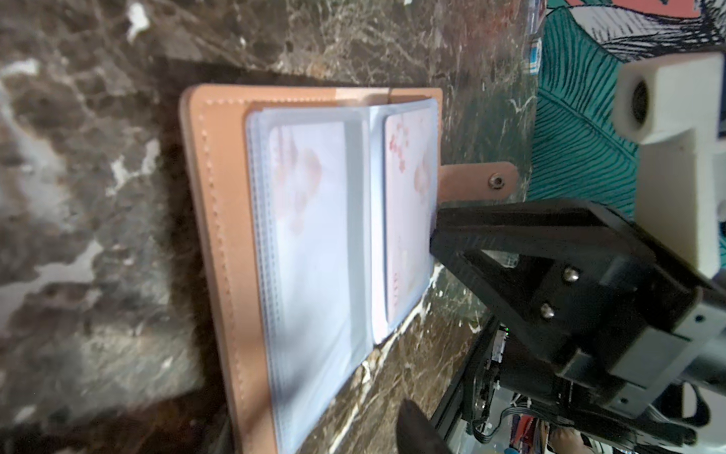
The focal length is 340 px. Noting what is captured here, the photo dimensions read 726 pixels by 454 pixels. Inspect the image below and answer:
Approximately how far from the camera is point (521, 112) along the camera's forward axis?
0.450 meters

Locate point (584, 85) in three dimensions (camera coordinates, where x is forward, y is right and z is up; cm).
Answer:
(58.8, 33.8, 20.8)

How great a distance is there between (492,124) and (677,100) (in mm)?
177

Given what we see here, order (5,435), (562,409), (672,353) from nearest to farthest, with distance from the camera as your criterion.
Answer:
1. (5,435)
2. (672,353)
3. (562,409)

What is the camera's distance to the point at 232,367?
81 millimetres

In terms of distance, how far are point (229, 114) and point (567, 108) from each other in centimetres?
65.8

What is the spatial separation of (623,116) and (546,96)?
49.5 cm

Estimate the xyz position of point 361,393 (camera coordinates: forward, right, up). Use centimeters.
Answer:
(16.6, -0.2, -7.5)

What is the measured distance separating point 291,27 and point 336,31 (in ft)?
0.076

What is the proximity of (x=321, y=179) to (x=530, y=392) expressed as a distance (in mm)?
393

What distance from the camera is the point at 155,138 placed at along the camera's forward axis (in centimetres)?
6.7

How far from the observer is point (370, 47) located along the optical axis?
13.6 cm

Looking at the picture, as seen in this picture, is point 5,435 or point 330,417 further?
point 330,417

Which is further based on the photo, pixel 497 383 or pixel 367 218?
pixel 497 383

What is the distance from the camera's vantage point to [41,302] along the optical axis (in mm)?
52

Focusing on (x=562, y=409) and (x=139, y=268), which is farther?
(x=562, y=409)

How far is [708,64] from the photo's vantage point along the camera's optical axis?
0.148 meters

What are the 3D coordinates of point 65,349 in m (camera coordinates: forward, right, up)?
(0.056, -0.056, -0.022)

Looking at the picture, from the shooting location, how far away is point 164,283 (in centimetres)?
7.2

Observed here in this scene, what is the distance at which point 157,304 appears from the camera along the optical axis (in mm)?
71

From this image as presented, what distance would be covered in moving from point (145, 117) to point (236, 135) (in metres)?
0.019

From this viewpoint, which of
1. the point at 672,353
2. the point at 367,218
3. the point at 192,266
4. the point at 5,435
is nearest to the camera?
the point at 5,435

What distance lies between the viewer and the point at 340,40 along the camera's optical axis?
0.119 meters
